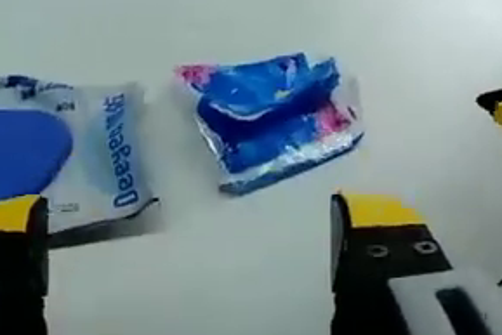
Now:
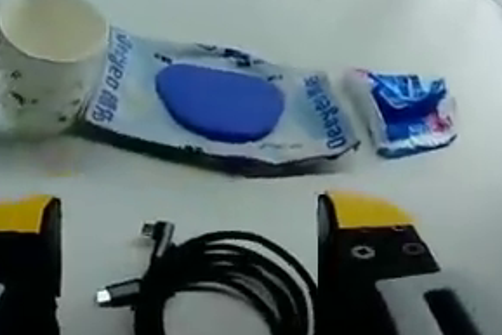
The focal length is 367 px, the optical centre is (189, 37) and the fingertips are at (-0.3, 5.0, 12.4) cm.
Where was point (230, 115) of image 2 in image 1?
out of view
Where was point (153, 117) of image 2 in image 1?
out of view
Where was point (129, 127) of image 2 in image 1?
out of view
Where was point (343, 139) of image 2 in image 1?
[134, 194]
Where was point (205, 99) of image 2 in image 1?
out of view
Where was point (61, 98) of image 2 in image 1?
out of view
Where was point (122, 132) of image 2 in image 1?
out of view
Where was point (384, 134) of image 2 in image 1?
[223, 164]
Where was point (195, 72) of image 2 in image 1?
out of view
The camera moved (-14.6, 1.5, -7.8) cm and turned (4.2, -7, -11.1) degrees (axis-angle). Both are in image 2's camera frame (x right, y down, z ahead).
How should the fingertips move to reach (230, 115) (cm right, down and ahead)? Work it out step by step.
In image 1: out of view, so can't triangulate
Estimated depth ≈ 27.9 cm
Right of the camera = (x − centre x) × depth / focal length = (230 − 189) × 27.9 / 367 = 3.1 cm
Down from the camera = (y − centre y) × depth / focal length = (115 − 37) × 27.9 / 367 = 5.9 cm
From the fingertips = (right, down, depth) − fingertips = (3.1, 5.9, 27.9) − (-0.3, 5.0, 12.4) = (3.4, 0.9, 15.5) cm
Would closing now pinch that exact spot? no
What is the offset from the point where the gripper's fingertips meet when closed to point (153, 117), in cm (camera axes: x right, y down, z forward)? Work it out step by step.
In image 1: out of view, so can't triangulate
Estimated depth ≈ 26.5 cm
Right of the camera = (x − centre x) × depth / focal length = (153 − 189) × 26.5 / 367 = -2.6 cm
Down from the camera = (y − centre y) × depth / focal length = (117 − 37) × 26.5 / 367 = 5.8 cm
From the fingertips = (right, down, depth) − fingertips = (-2.6, 5.8, 26.5) − (-0.3, 5.0, 12.4) = (-2.3, 0.8, 14.1) cm
Would closing now pinch that exact spot? no
